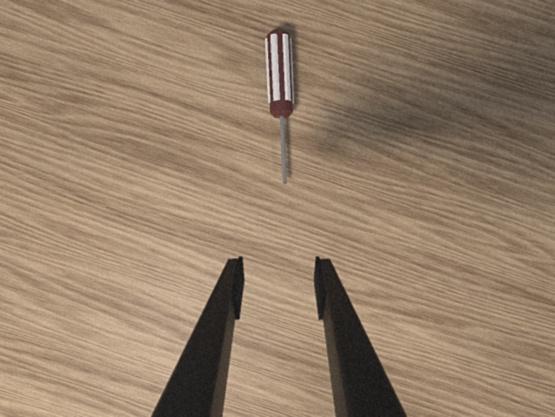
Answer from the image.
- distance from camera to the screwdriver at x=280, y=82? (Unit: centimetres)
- About 21.6 centimetres.
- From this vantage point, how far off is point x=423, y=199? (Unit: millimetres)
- I'd say 239 millimetres.
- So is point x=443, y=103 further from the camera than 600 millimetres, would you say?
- no
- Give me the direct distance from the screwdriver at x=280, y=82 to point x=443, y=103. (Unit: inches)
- Around 4.9 inches.
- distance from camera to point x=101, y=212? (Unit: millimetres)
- About 244 millimetres.
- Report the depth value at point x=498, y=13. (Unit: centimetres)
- Its depth is about 22.7 centimetres.
